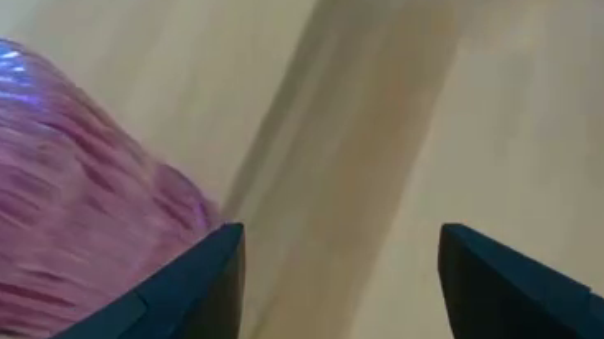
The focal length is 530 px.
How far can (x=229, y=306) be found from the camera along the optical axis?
0.088m

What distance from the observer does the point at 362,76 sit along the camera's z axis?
0.358m

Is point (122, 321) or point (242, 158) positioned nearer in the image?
point (122, 321)

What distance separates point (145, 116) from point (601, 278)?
0.783 feet

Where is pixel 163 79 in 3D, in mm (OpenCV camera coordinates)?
(-56, -36, 211)

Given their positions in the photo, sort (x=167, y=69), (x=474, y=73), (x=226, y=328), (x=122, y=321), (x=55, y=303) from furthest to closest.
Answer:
(x=474, y=73), (x=167, y=69), (x=55, y=303), (x=226, y=328), (x=122, y=321)

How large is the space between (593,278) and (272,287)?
172 mm

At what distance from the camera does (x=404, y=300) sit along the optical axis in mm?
295

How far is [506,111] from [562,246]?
0.284ft

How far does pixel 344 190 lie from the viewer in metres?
0.329

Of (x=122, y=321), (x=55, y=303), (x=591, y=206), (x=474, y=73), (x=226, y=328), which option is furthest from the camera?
(x=474, y=73)

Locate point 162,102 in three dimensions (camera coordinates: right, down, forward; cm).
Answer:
(-5.5, -2.6, 20.7)

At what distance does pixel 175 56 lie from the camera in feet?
0.706

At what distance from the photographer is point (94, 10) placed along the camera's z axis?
0.237 metres

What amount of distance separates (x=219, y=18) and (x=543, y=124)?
0.205 meters

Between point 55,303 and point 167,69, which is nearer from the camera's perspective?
point 55,303

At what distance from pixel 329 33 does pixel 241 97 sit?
0.197m

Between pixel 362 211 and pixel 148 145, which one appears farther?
pixel 362 211

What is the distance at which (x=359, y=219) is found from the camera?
1.047 ft

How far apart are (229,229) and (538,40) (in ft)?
0.997

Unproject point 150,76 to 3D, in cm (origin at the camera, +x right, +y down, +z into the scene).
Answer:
(-6.2, -3.8, 21.4)

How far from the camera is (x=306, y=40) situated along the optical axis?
205 mm

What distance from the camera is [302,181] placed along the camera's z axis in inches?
13.29
